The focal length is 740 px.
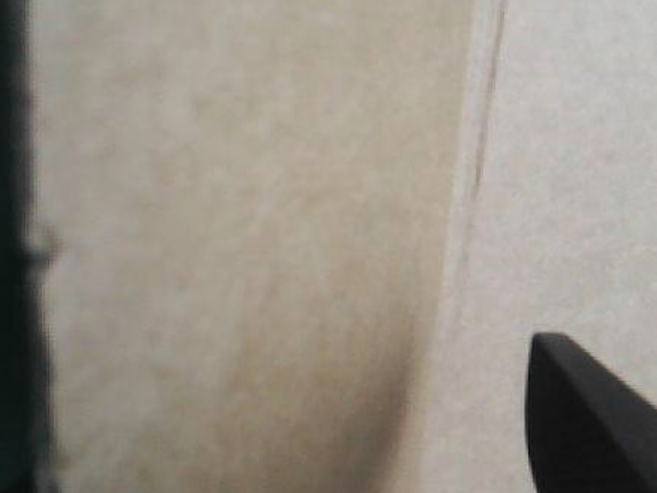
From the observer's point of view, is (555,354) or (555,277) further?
(555,277)

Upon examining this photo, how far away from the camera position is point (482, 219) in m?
0.17

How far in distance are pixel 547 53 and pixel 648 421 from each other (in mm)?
95

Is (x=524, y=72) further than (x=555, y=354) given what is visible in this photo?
Yes

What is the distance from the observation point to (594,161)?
17.6cm

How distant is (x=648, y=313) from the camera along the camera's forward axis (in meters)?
0.20

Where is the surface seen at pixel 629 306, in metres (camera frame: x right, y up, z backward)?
(0.082, -0.016, -0.200)

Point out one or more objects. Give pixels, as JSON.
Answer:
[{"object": "board", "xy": [262, 176]}]

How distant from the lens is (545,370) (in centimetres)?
10.7

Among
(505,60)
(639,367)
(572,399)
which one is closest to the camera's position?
(572,399)

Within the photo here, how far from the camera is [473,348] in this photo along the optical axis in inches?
7.02

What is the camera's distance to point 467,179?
0.16 meters

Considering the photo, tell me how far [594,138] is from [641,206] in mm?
28

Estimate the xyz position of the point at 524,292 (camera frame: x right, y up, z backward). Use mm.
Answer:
(48, -11, -180)

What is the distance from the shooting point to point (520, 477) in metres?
0.20

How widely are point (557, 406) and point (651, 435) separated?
18mm

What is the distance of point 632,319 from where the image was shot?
0.665 feet

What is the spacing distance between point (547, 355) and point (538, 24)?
0.08 m
